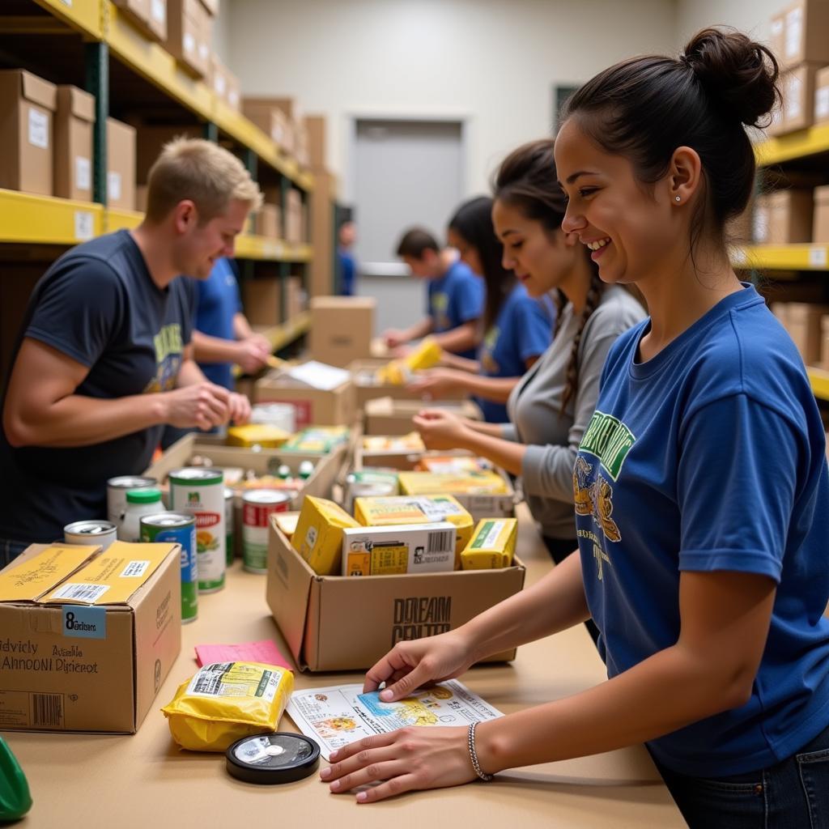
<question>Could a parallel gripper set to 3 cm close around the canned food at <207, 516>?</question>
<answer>No.</answer>
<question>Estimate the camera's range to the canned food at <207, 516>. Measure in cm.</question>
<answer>It's about 203.0 cm away.</answer>
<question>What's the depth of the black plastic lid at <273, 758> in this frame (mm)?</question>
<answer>Depth: 1534 mm.</answer>
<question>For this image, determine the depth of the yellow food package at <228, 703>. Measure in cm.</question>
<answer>It's roughly 157.4 cm from the lens.</answer>
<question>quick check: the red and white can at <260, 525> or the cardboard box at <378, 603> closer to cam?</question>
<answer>The cardboard box is nearer the lens.</answer>
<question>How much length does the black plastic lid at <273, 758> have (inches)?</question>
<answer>I'd say 4.0 in.</answer>
